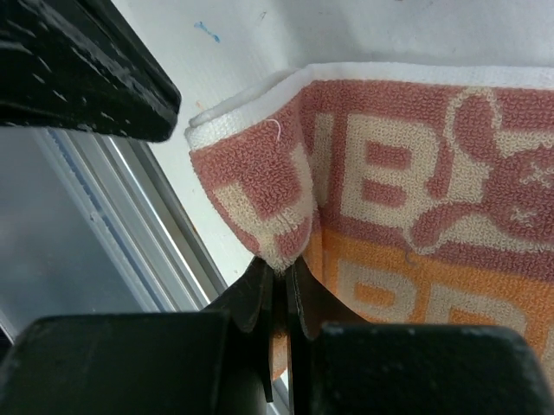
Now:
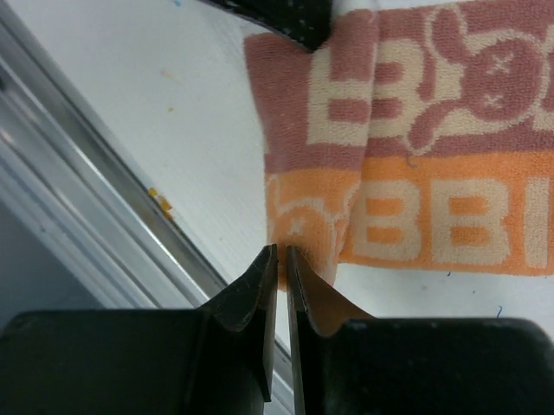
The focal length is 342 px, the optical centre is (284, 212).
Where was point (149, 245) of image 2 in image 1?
[171, 253]
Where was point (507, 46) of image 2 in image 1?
[551, 155]
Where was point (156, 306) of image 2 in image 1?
[174, 306]
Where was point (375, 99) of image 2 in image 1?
[376, 183]
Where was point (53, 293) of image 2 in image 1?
[100, 269]
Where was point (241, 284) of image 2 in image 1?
on the gripper
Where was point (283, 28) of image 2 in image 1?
moved
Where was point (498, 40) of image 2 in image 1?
[540, 144]
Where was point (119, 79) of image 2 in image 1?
hidden
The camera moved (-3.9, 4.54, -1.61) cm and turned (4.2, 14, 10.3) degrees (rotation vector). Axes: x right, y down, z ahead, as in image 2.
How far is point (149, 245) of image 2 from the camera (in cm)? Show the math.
In image 1: (171, 253)
Lens distortion: small
With the camera's turn undone = (171, 253) rotated by (-4.2, -14, -10.3) degrees = (79, 316)
Shift in y = 316 − 245 = 71 px
Pixels from centre = 316 − 212 = 104 px
Depth = (focal length × move down − pixels from centre × move ahead) / shift = (342 × 4.54 − 104 × (-1.61)) / 71 = (1552.68 − (-167.44)) / 71 = 1720.12 / 71 = 24.2 cm
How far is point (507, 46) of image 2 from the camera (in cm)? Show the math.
In image 1: (551, 155)
Lens distortion: small
With the camera's turn undone = (551, 155) rotated by (-4.2, -14, -10.3) degrees = (425, 153)
Shift in y = 153 − 46 = 107 px
Pixels from centre = 153 − 212 = -59 px
Depth = (focal length × move down − pixels from centre × move ahead) / shift = (342 × 4.54 − (-59) × (-1.61)) / 107 = (1552.68 − 94.99) / 107 = 1457.69 / 107 = 13.6 cm
